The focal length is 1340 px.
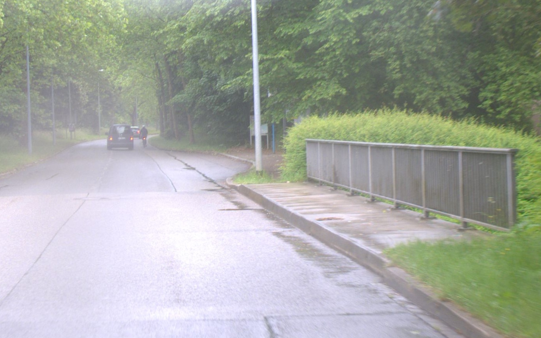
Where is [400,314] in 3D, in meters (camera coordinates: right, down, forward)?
(1.04, 1.16, 10.79)

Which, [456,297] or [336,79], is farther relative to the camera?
[336,79]

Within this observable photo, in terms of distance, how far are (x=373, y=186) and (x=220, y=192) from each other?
767 cm

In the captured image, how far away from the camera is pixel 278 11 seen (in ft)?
132

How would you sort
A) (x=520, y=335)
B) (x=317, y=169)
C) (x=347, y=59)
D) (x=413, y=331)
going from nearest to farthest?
(x=520, y=335) < (x=413, y=331) < (x=317, y=169) < (x=347, y=59)

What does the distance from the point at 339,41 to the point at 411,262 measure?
2313 centimetres

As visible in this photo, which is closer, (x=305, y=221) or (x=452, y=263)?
(x=452, y=263)

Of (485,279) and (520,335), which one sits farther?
(485,279)

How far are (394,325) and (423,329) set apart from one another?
35 cm

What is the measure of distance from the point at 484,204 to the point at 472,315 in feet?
19.6

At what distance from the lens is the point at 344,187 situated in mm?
26799

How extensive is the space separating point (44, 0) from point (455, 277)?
3924 cm

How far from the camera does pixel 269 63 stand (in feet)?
113

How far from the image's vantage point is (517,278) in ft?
34.6

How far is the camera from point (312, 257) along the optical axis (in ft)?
50.7

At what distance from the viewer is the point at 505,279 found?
10524mm

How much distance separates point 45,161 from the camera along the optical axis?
6102 centimetres

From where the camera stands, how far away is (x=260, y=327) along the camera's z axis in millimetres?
10208

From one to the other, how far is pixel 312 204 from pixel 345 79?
48.1 ft

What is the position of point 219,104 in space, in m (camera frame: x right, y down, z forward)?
(-3.05, -3.82, 79.65)

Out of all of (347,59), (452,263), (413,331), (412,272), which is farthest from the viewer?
(347,59)

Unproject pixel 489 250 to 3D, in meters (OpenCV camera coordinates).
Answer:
(2.22, 0.82, 13.66)

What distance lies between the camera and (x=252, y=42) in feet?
127
